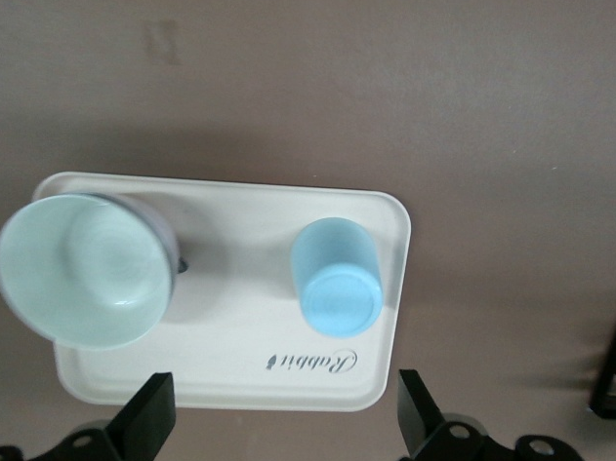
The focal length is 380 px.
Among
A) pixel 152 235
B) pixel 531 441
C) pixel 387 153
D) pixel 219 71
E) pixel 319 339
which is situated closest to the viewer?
pixel 531 441

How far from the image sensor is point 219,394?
371 mm

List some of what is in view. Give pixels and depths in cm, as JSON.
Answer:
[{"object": "white bowl", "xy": [84, 271], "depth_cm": 31.2}]

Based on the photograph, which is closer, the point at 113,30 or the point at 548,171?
the point at 113,30

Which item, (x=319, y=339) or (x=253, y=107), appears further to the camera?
(x=319, y=339)

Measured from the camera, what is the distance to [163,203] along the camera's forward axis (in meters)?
0.313

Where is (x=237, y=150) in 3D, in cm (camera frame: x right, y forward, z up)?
(-5.6, 30.4, 6.4)

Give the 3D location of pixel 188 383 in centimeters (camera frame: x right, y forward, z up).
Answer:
(-11.6, 36.6, -15.0)

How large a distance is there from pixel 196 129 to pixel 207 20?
78mm

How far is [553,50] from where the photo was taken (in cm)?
28.8

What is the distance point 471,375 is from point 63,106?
434 millimetres

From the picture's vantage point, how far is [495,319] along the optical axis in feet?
1.170

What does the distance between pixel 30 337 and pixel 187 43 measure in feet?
0.982

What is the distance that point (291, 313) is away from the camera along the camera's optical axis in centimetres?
34.8

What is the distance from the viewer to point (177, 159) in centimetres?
30.4

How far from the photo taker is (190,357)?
35.8cm

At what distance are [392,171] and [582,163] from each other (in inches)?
6.35

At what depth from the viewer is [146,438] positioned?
124 millimetres
